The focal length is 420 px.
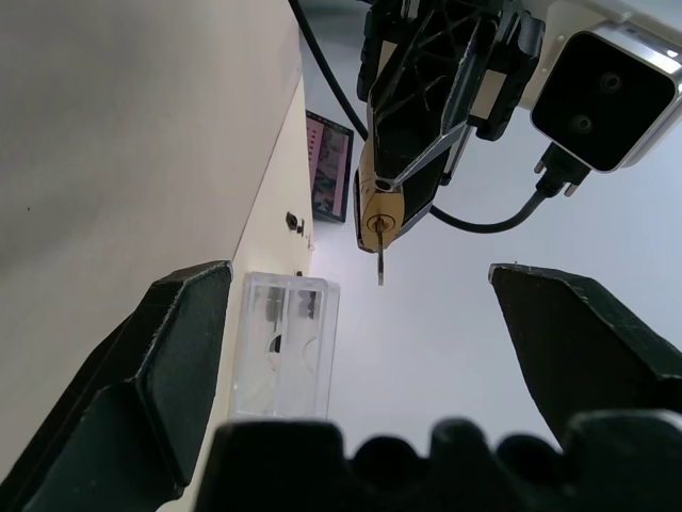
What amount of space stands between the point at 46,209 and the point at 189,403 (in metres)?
0.13

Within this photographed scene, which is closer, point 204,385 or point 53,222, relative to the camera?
point 204,385

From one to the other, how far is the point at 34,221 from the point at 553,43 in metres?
0.19

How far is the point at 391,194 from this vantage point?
10.9 centimetres

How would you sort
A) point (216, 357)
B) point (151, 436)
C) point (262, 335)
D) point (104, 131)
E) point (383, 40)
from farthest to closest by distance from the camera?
point (262, 335) → point (104, 131) → point (383, 40) → point (216, 357) → point (151, 436)

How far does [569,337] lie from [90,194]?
18.8 cm

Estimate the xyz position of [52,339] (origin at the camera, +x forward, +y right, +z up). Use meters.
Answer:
(0.166, -0.113, -0.034)

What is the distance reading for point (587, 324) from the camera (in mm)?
68

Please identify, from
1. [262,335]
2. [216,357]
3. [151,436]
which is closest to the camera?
[151,436]

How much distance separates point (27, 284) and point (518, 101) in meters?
0.19

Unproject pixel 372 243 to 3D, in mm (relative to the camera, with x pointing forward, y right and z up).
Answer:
(112, 10, 3)

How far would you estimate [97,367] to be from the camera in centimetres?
5.9

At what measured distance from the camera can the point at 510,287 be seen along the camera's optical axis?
0.09 m

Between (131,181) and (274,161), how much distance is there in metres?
0.31

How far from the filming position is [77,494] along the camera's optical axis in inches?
2.01

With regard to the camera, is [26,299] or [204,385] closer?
[204,385]

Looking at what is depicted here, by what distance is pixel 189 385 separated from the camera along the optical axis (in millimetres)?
71

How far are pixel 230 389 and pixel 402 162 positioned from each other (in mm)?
390

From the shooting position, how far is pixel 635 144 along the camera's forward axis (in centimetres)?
13.8

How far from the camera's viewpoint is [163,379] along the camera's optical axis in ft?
0.20

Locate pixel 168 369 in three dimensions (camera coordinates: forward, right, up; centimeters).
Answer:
(6.4, -2.5, -1.7)

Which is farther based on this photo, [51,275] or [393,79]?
[51,275]

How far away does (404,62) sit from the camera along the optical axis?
105 millimetres
